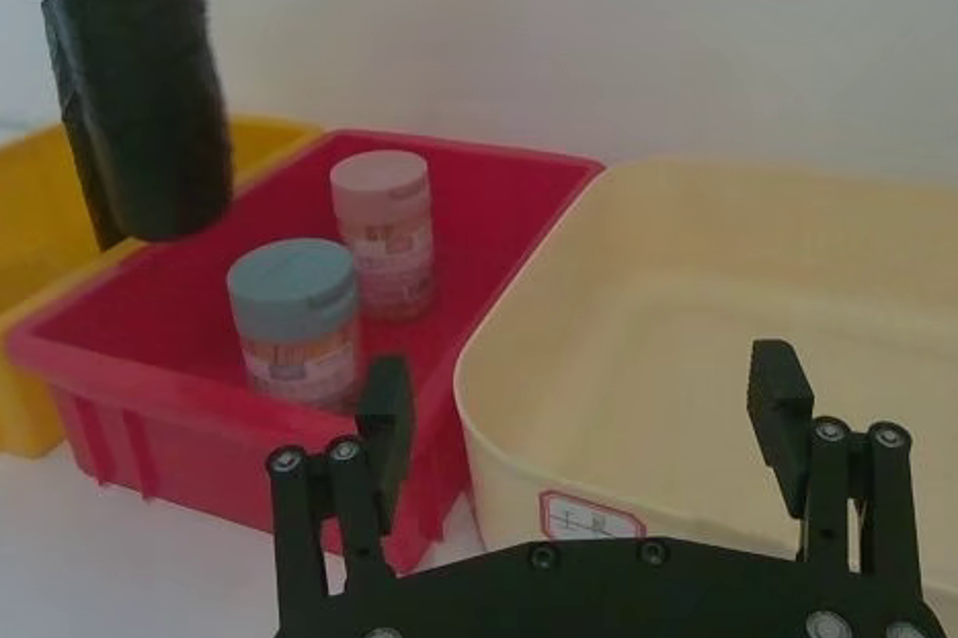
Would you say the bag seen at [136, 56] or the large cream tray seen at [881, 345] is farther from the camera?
large cream tray
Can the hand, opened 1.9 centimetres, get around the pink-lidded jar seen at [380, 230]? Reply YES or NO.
NO
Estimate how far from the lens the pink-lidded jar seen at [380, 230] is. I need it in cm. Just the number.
39.6
